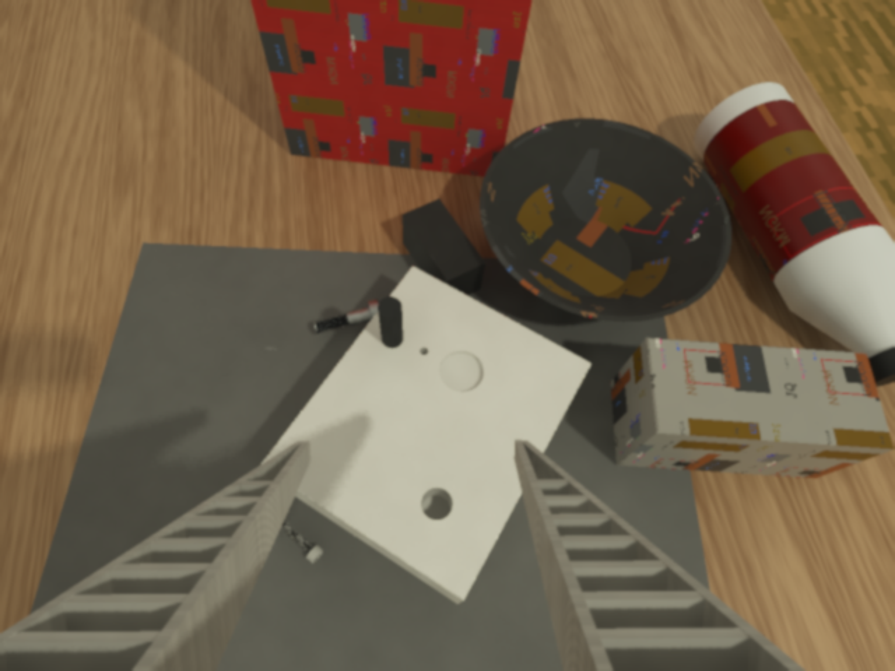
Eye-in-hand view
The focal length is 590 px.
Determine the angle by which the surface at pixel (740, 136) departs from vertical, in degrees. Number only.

38

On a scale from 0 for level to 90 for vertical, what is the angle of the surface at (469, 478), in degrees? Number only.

0

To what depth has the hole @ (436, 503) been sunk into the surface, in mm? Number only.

18

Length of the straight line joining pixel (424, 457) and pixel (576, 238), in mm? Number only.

184

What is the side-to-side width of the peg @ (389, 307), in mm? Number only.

11

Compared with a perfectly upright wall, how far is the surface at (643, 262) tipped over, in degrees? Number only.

43

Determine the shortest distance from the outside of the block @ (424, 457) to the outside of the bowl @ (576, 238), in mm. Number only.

17

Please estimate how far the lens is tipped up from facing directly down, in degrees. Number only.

27

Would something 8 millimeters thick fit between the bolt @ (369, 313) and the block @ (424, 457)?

no

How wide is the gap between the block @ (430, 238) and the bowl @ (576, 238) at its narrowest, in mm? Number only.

11

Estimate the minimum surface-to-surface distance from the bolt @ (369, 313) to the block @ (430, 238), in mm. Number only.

35

